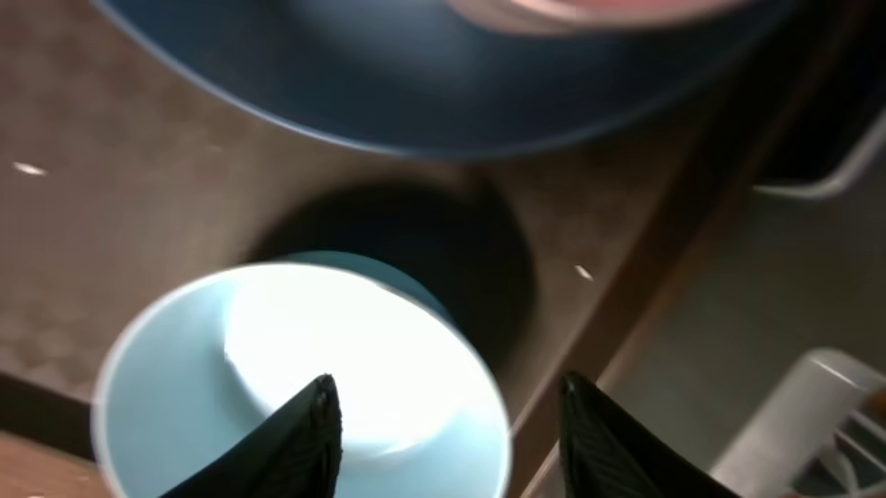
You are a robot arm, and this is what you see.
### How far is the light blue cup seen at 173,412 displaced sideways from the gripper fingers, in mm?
85 mm to the left.

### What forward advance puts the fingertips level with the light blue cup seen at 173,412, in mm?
35 mm.

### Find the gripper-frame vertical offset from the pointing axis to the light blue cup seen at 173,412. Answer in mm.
37 mm down.

